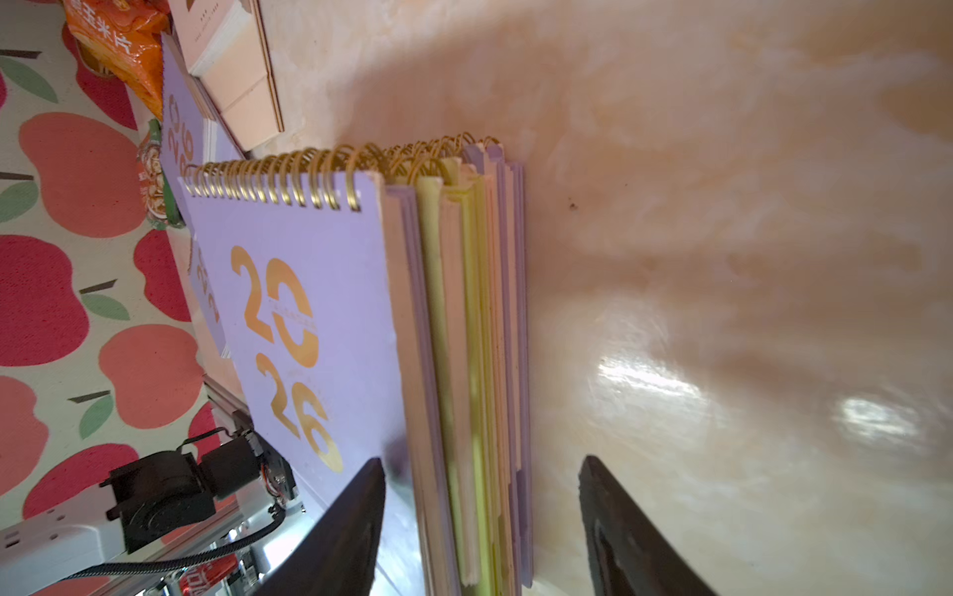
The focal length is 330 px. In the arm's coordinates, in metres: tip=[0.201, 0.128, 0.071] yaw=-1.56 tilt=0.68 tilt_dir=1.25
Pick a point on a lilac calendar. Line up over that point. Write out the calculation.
Lilac calendar: pixel (308, 309)
Going straight down, the gripper lands at: (572, 381)
Error right in the picture: about -0.054 m
Error up in the picture: about 0.042 m
Picture right, in the arm's axes = (cos(yaw), sin(yaw)) = (cos(-1.56), sin(-1.56)) = (0.011, -1.000)
Picture up, in the arm's axes = (-sin(yaw), cos(yaw)) = (1.000, 0.011)
Move = error right * picture right + error up * picture up = -0.054 * (0.011, -1.000) + 0.042 * (1.000, 0.011) = (0.041, 0.054) m
Target = tip + move = (0.201, 0.128) + (0.041, 0.054) = (0.242, 0.182) m
Distance to move = sqrt(0.041^2 + 0.054^2) = 0.068 m
Lined up before the move (within 0.02 m)? 0.068 >= 0.02, so no
